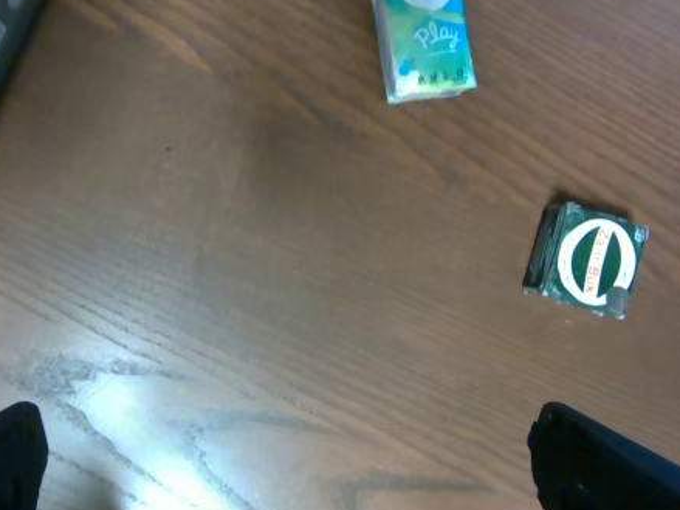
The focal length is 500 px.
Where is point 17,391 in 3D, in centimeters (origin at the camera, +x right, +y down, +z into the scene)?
(-19.8, 8.4, 28.8)

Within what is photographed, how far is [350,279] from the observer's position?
1.100 ft

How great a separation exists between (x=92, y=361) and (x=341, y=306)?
0.162m

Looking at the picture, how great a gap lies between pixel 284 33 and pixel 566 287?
0.801 ft

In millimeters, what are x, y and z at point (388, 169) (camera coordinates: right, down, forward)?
(31, -56, 338)

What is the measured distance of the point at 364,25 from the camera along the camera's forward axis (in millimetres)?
330

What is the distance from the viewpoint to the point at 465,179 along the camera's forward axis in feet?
1.153

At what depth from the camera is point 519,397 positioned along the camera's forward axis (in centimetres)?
36.8

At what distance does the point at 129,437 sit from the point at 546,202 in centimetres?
32.0

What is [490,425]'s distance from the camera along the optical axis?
0.363 m

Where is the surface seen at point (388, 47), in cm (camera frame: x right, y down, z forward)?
(2.8, -12.6, 30.9)

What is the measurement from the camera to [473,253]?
1.164 feet

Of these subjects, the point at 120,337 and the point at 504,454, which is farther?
the point at 504,454

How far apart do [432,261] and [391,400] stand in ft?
0.322

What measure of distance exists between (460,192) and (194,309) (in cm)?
19.3

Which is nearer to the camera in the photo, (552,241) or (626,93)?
(552,241)

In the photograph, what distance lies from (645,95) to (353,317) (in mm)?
262

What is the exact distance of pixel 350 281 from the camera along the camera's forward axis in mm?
335

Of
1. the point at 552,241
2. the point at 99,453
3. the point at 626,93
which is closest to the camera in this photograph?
the point at 99,453

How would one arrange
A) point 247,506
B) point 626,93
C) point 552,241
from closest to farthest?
point 247,506 → point 552,241 → point 626,93

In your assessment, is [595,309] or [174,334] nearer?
[174,334]

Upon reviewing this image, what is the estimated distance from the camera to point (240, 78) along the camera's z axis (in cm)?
31.3

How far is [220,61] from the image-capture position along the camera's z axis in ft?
1.016
